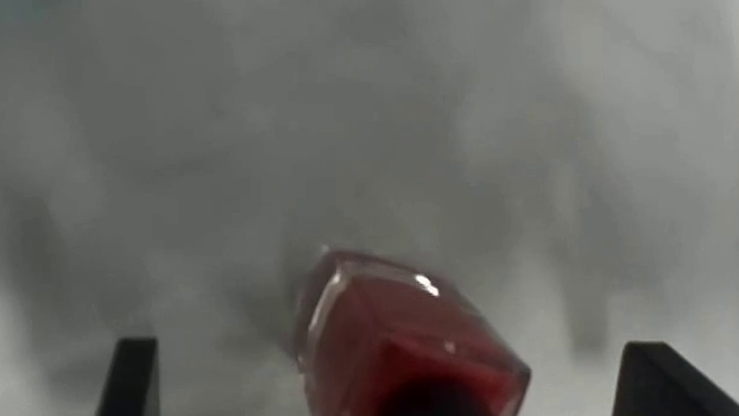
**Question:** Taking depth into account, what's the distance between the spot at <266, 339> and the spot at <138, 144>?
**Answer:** 4.8 centimetres.

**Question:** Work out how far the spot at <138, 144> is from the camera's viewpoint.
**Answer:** 16.6 centimetres.

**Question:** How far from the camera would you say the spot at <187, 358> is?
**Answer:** 17.7 centimetres.

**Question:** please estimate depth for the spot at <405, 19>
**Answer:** 16.9 centimetres.

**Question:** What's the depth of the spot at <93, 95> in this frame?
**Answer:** 16.3 centimetres.

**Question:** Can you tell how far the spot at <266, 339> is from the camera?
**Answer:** 17.9 centimetres.

